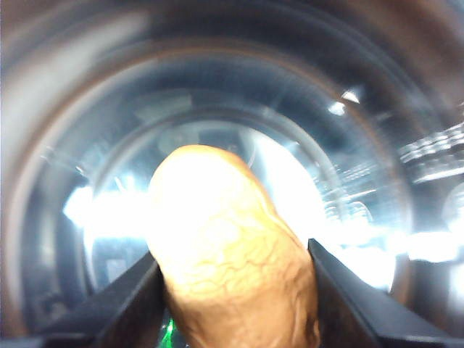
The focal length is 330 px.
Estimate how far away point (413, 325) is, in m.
0.071
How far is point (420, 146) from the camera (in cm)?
13.8
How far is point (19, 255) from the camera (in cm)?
13.9
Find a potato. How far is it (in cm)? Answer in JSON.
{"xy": [237, 271], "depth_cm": 9.1}
